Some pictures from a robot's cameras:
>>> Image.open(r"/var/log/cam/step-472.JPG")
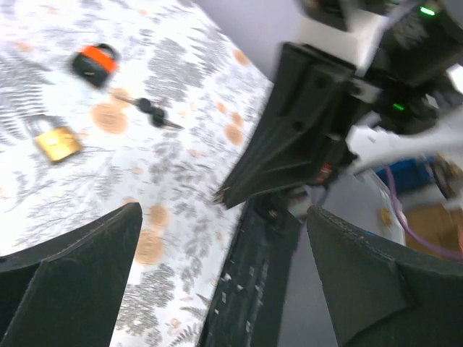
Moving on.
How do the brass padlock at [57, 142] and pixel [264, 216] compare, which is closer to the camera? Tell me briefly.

The brass padlock at [57, 142] is nearer the lens.

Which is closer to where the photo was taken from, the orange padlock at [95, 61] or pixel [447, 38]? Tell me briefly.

Closer: pixel [447, 38]

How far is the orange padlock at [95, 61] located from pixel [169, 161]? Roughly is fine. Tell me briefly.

Somewhere around 0.16 metres.

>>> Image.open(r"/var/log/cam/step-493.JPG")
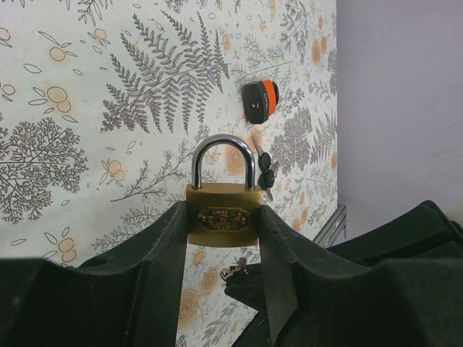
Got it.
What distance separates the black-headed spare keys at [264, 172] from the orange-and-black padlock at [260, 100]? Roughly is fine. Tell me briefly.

Straight line: 0.10 metres.

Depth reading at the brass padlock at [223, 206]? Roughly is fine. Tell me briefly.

Somewhere near 0.14 metres.

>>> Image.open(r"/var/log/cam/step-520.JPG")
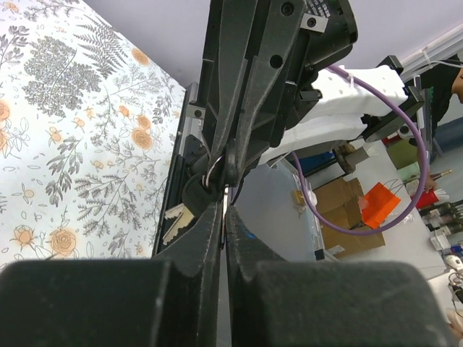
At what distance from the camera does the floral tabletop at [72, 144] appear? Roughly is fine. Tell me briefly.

The floral tabletop at [72, 144] sits about 0.38 metres away.

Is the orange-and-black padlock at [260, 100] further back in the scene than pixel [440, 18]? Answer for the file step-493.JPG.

No.

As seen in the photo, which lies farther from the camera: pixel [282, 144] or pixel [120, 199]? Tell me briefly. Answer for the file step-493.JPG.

It's pixel [282, 144].

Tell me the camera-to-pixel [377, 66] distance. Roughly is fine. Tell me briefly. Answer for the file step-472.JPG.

Roughly 0.24 metres.

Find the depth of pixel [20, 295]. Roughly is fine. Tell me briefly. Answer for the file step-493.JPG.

Its depth is about 0.03 metres.

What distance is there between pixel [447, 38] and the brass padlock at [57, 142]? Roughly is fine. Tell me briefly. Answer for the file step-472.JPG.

Roughly 0.36 metres.

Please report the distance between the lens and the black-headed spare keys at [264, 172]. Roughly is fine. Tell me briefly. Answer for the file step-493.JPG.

Roughly 0.37 metres from the viewpoint.

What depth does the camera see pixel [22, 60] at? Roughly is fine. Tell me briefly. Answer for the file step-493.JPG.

Estimated at 0.16 metres.

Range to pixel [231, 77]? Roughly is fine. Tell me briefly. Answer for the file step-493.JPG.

Looks like 0.30 metres.

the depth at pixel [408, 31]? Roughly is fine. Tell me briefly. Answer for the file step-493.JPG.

I'd estimate 0.51 metres.

